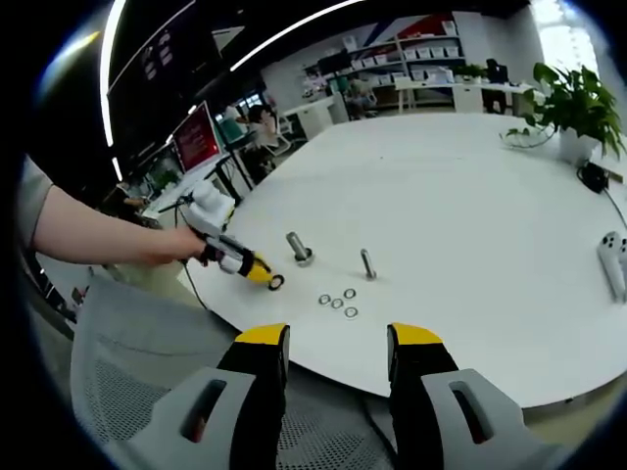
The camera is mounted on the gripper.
[request] Estimate depth: the spot at (305, 328). No need to be exact. Reply in plain English.
[reply] The camera is separated from the spot at (305, 328) by 0.28m.
[request] Need depth of the spot at (256, 375) from the camera. No need to be exact. Reply in plain English.
[reply] The spot at (256, 375) lies at roughly 0.06m from the camera.
[request] Tell me if the spot at (310, 146) is farther away than the spot at (209, 192).
[reply] Yes.
